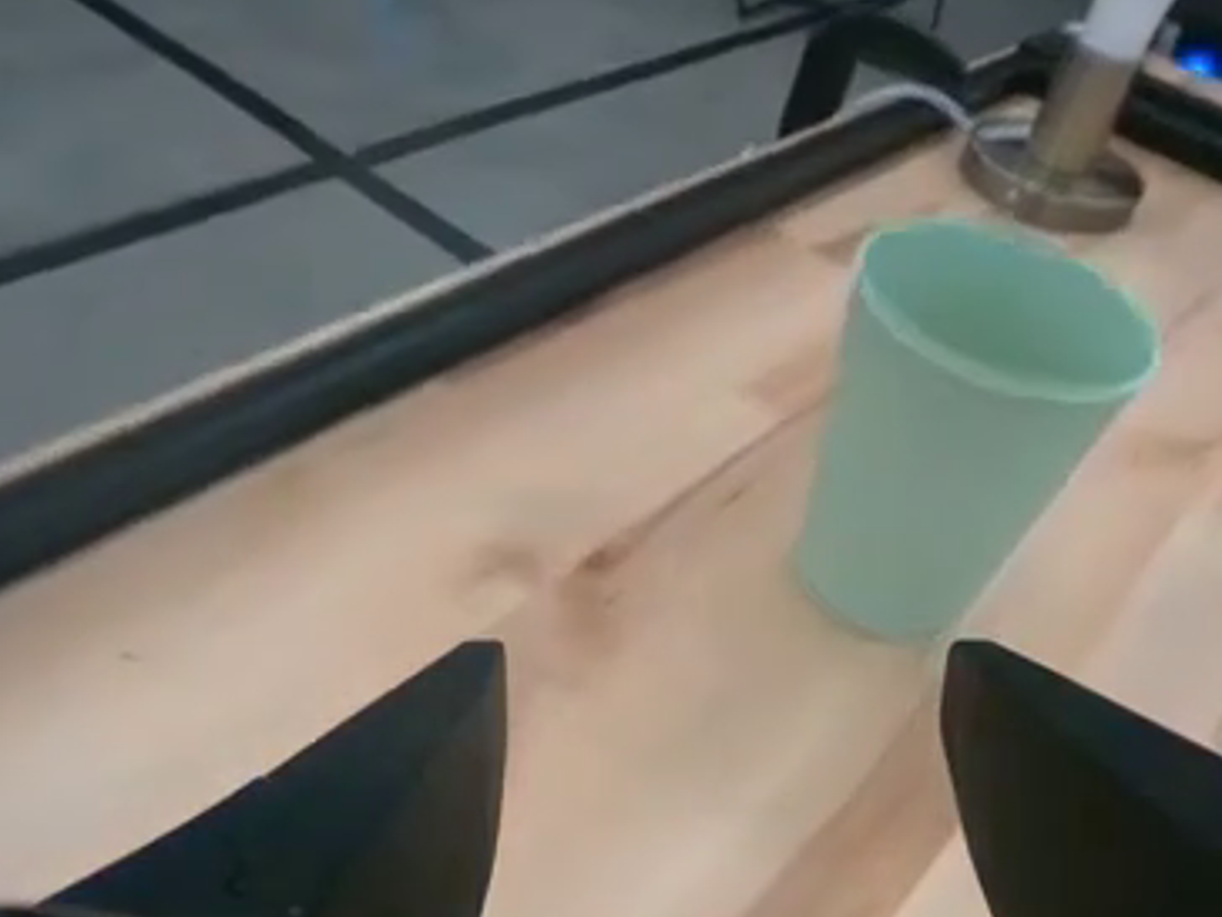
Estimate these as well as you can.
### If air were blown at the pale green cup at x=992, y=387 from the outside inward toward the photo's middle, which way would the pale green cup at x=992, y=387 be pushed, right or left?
left

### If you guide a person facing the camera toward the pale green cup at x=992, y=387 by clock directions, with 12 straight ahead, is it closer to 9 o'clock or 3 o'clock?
9 o'clock

